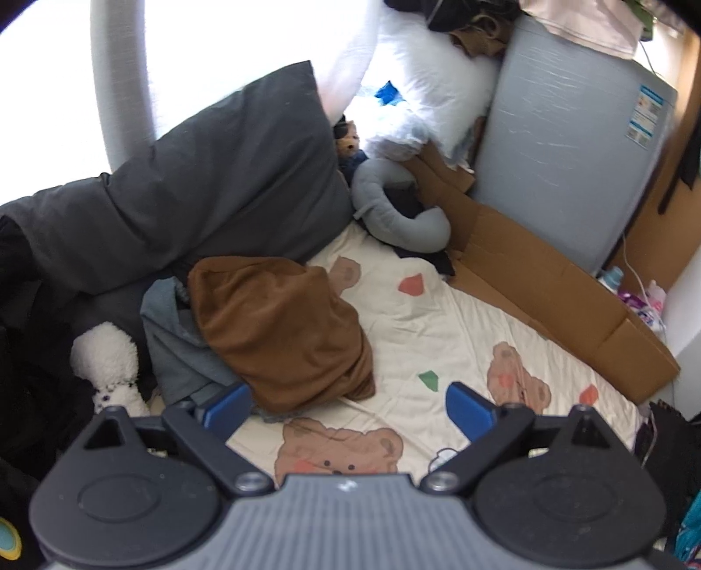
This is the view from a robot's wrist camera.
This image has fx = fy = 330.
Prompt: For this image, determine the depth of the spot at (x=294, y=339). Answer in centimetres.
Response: 54.5

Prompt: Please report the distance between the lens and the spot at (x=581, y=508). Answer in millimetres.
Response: 42

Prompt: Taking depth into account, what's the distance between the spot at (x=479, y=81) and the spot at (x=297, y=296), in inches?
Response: 26.7

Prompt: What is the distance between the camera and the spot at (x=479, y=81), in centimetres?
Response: 61.8

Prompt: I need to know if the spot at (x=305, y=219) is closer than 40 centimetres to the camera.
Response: no

